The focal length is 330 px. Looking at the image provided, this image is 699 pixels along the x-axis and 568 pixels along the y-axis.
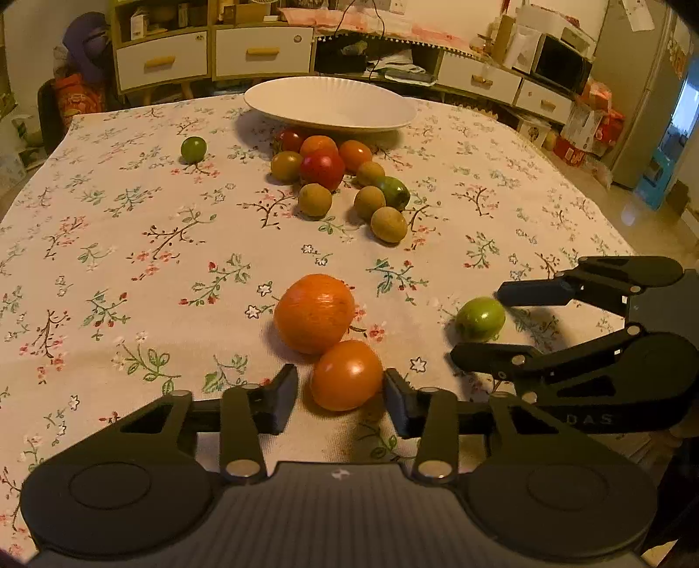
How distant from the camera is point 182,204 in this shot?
0.804 ft

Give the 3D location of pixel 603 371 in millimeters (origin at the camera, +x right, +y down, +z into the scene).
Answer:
(103, 28, 94)

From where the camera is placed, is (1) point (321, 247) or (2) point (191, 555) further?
(1) point (321, 247)

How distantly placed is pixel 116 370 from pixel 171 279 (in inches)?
2.83

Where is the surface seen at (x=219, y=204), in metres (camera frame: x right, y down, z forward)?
(-0.100, -0.078, 0.248)

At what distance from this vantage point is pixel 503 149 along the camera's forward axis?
40.8cm

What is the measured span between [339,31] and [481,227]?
1133 millimetres

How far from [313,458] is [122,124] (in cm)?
49.6

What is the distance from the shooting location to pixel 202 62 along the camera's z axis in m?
0.880

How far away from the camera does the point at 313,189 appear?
240 mm

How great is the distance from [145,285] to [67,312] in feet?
0.215

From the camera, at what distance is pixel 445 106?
49.9 centimetres

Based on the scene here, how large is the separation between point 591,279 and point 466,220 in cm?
13.7

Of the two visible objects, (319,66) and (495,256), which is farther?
(319,66)

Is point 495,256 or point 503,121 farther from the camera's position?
point 503,121

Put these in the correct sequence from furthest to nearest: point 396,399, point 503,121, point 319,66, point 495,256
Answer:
point 503,121 → point 319,66 → point 495,256 → point 396,399

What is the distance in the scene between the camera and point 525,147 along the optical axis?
0.446 metres

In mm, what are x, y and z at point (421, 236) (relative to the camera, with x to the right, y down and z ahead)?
(65, -50, 249)

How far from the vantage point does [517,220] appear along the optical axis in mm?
283

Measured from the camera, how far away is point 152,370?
0.509 feet

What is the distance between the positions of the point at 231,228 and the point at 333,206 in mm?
85

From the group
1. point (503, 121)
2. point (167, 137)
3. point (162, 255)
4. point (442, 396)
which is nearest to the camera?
point (442, 396)

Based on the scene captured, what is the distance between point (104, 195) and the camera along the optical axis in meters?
0.244
